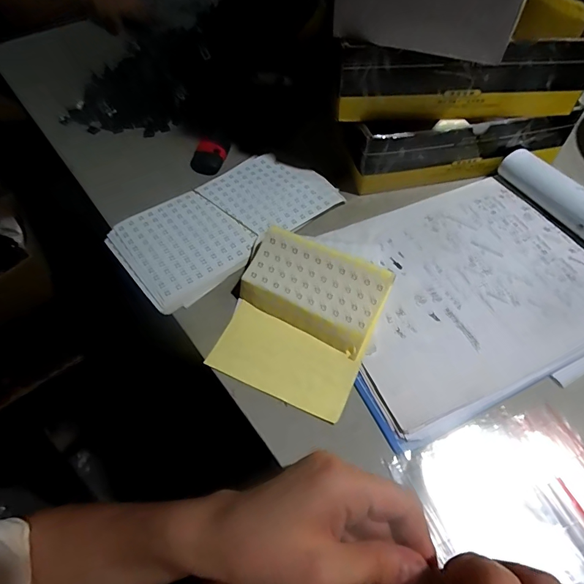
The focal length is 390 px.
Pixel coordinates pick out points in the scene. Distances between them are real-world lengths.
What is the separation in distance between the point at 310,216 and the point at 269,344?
0.509 feet

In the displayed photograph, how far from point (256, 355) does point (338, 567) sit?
0.175 metres

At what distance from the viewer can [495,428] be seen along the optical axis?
304mm

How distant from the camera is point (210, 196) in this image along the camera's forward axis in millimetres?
447

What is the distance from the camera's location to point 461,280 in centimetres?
37.8

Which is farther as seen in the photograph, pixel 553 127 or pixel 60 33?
pixel 60 33

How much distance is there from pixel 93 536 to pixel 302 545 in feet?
0.565

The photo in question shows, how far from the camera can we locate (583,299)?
358 millimetres

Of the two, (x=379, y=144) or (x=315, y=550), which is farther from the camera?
(x=379, y=144)

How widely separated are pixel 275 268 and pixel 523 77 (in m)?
0.301

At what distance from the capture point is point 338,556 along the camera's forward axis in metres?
0.209

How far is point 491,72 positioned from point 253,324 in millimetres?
328

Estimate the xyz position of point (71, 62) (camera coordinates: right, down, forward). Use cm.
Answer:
(-40.5, -42.2, 72.7)

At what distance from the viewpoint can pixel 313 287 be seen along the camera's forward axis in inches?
13.80

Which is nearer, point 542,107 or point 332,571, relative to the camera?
point 332,571

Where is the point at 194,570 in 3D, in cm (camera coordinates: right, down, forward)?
(-5.5, 15.9, 22.6)

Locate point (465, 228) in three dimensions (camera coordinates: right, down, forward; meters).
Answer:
(0.183, -0.067, 0.416)

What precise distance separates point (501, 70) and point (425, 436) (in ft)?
1.120

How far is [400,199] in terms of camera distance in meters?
0.456

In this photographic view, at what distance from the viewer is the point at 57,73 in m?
0.733

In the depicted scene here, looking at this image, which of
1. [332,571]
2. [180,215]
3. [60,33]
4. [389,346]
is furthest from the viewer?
[60,33]

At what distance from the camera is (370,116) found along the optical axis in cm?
40.9

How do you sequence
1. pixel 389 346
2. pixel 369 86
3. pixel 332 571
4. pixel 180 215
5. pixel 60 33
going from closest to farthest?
pixel 332 571 < pixel 389 346 < pixel 369 86 < pixel 180 215 < pixel 60 33
